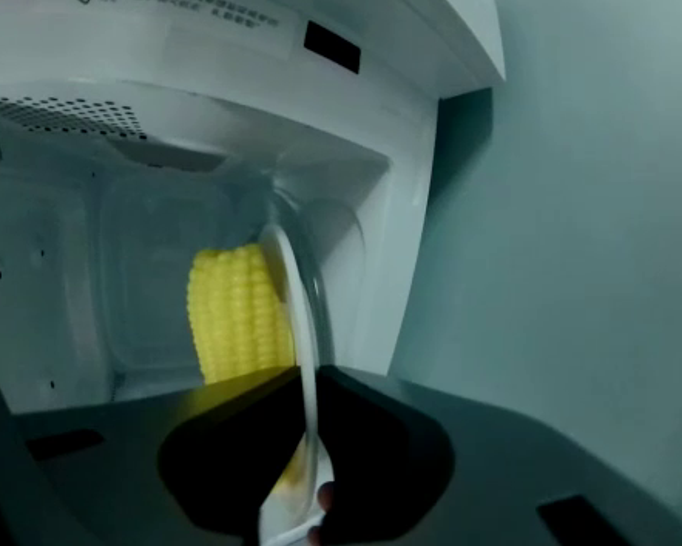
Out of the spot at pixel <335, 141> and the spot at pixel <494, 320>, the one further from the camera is the spot at pixel <494, 320>.
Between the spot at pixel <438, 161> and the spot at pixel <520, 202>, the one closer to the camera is the spot at pixel <520, 202>.
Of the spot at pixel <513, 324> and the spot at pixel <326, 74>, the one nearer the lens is the spot at pixel <326, 74>.
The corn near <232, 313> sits four inches from the camera.
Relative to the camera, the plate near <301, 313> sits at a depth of four inches.
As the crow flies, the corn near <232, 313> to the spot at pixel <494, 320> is five inches.
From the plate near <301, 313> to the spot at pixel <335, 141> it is three inches.
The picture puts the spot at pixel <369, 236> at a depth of four inches.
